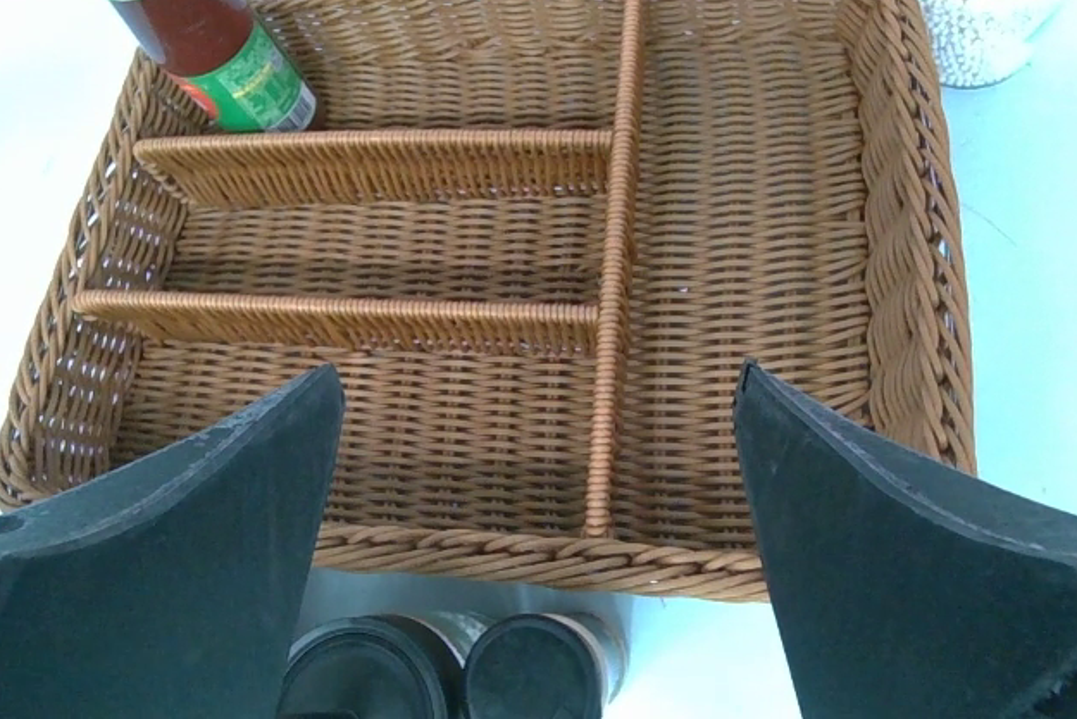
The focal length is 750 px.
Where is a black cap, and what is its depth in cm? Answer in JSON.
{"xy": [533, 668], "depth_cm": 21.3}
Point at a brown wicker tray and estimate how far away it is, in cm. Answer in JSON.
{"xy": [619, 197], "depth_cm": 31.3}
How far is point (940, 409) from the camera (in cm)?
25.7
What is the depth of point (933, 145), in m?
0.29
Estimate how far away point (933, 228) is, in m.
0.29
